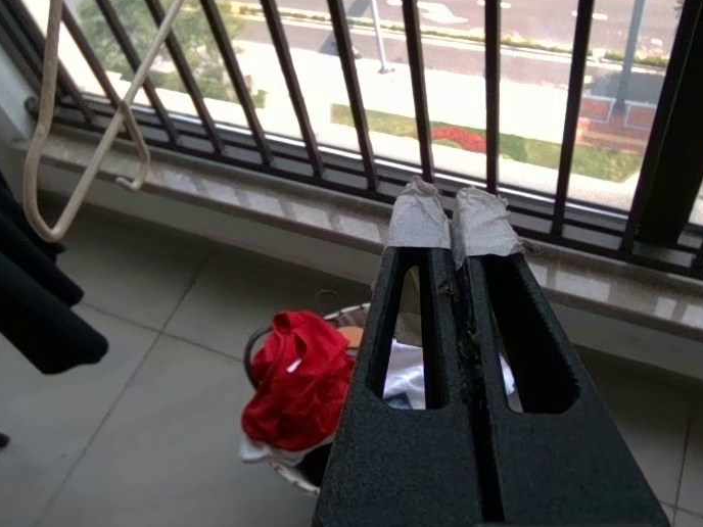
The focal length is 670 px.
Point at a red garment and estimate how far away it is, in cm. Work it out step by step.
Location: (294, 406)
Endpoints: (282, 448), (314, 314)
Size in pixels = sqrt((314 - 282)**2 + (448 - 314)**2) = 138 px
Physical size ~ 22.2 cm
Depth = focal length * physical size / size in pixels = 670 * 22.2 / 138 = 107.8 cm
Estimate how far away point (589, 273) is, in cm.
124.6
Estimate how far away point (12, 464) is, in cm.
148.4
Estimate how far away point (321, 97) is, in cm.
126.9
